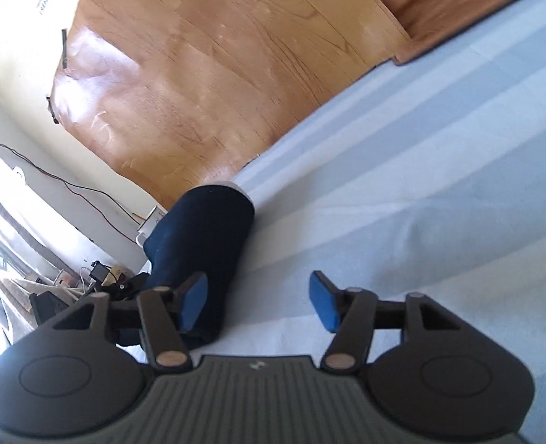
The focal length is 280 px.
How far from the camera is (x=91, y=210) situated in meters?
0.864

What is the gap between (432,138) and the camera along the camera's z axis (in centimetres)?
19.5

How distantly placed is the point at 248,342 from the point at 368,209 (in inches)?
5.54

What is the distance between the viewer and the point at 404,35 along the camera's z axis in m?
0.293

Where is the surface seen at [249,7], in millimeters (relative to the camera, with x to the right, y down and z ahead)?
(-32, -322, 342)

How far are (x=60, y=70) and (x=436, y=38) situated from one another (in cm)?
84.1

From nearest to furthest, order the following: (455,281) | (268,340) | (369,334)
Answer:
(369,334), (455,281), (268,340)

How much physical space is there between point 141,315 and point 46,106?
99.8 cm

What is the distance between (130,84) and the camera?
502 mm

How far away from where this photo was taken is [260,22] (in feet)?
1.166

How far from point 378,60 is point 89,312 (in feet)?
1.406

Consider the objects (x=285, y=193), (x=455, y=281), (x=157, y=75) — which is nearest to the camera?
(x=455, y=281)

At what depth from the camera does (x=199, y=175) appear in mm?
619

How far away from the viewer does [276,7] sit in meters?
0.330

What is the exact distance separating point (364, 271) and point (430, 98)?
0.595ft

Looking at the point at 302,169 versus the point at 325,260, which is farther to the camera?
the point at 302,169

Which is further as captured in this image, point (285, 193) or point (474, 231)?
point (285, 193)

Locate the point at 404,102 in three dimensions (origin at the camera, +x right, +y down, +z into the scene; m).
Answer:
(0.139, -0.123, 0.257)

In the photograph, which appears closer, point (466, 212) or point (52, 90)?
point (466, 212)

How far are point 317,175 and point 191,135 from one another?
1.145 ft

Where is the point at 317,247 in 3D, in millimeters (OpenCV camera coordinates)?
(36, 20, 231)

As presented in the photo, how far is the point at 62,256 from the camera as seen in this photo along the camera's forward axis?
91.4 centimetres

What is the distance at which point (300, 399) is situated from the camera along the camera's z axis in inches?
1.84
